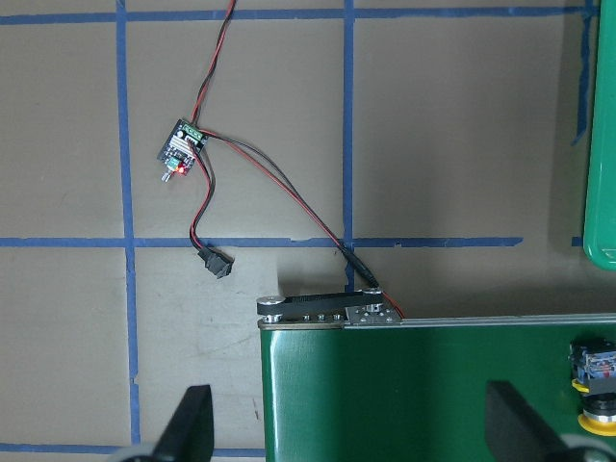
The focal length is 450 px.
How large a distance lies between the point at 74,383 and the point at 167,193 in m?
0.24

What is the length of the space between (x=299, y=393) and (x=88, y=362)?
0.833 ft

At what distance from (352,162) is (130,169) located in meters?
0.24

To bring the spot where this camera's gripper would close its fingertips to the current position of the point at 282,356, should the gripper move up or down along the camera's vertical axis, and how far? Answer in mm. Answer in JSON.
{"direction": "down", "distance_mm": 58}

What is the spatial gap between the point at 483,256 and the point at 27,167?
504 mm

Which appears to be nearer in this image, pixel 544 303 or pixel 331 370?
pixel 331 370

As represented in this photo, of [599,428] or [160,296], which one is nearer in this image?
[599,428]

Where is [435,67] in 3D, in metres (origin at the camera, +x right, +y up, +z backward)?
(0.130, 0.172, -0.465)

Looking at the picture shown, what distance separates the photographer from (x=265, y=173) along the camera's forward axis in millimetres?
479

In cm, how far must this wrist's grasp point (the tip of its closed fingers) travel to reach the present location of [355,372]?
26.9

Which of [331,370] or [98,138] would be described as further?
[98,138]

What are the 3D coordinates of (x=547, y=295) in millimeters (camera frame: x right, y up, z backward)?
(255, -68, -481)

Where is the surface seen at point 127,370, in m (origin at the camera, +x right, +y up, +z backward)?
(-0.206, -0.154, -0.501)

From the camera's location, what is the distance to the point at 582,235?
0.47 m

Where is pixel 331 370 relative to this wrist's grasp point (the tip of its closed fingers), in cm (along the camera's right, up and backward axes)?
(0.7, -7.1, -25.7)

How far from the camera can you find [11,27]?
18.62 inches

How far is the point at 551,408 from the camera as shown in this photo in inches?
16.43

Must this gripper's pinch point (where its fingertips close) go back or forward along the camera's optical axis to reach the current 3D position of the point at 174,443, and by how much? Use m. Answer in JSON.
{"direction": "back", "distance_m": 0.048}

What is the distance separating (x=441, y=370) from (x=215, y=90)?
0.36 meters

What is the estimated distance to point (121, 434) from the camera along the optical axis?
0.51 m

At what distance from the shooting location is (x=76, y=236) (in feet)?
1.61

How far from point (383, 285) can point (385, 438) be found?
0.497 ft

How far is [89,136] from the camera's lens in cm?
48.0

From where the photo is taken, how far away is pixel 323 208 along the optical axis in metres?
0.48

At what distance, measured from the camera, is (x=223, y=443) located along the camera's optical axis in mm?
505
